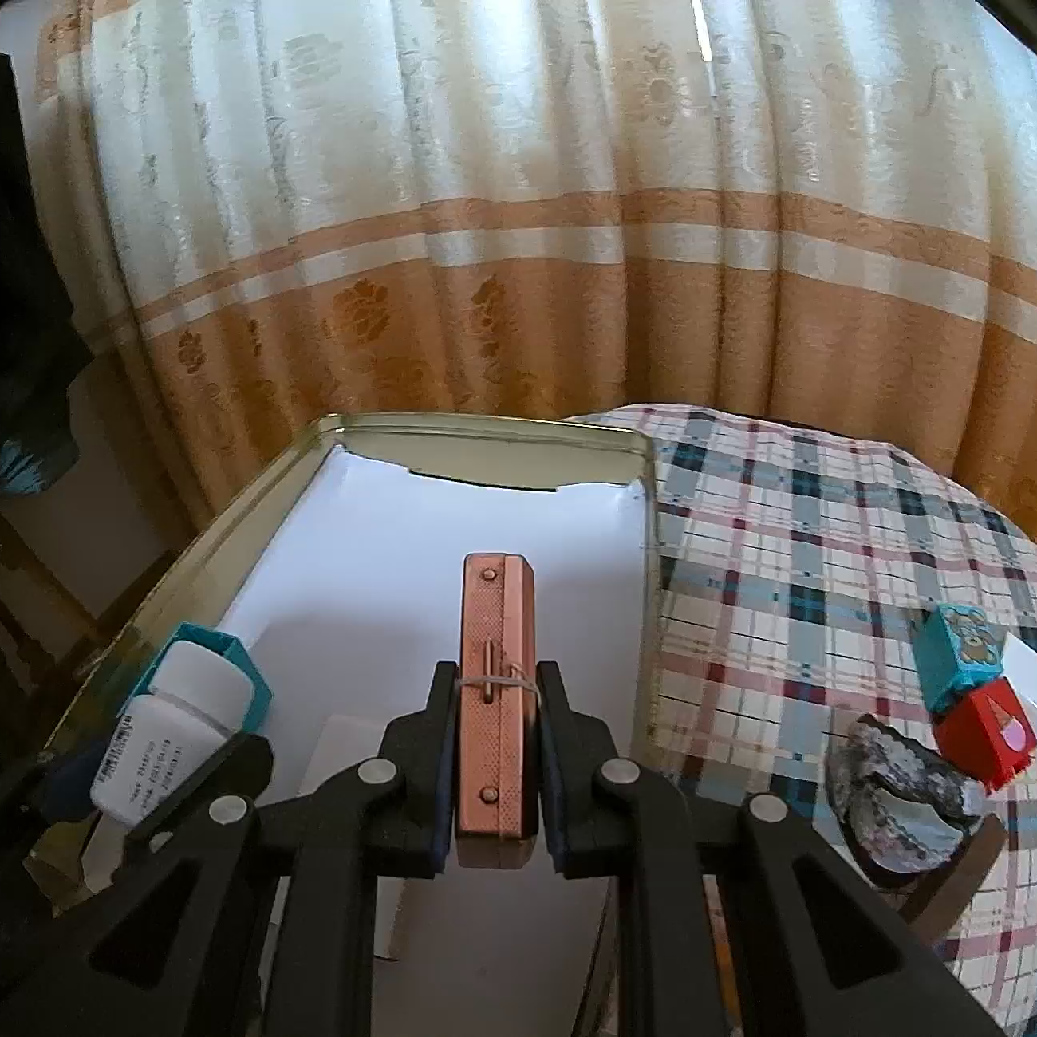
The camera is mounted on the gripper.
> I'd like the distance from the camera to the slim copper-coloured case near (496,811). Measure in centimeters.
The slim copper-coloured case near (496,811) sits about 8.7 cm away.
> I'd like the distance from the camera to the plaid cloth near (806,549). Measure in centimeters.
The plaid cloth near (806,549) sits about 23.3 cm away.
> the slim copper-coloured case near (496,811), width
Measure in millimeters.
Something like 16 mm.
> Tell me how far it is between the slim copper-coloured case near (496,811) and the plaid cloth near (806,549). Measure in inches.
I'd say 9.2 in.
